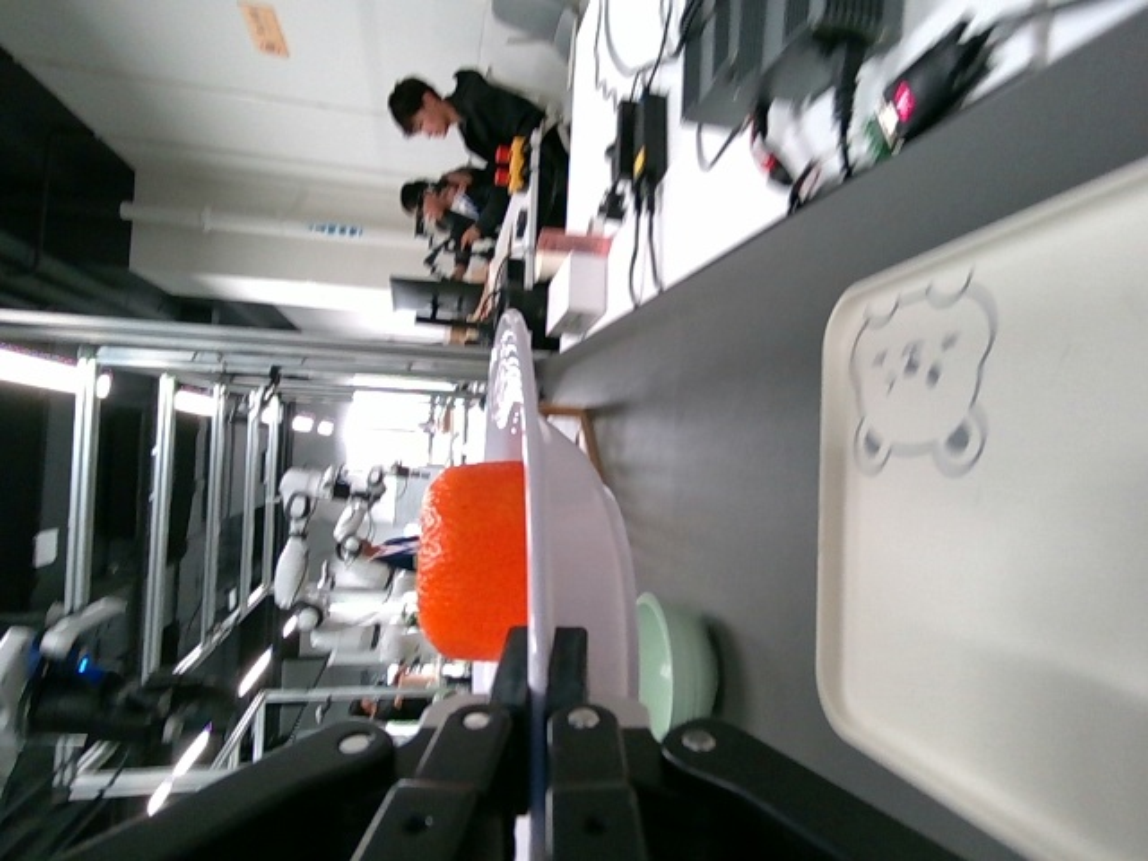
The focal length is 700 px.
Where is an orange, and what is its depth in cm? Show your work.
Location: (472, 547)
Endpoints: (471, 465), (471, 659)
Span in pixels = 659 - 465 = 194 px
Physical span ~ 5.7 cm
Distance = focal length * physical span / span in pixels = 700 * 5.7 / 194 = 20.6 cm
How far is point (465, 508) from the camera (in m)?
0.200
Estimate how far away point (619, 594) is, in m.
0.175
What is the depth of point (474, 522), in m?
0.197
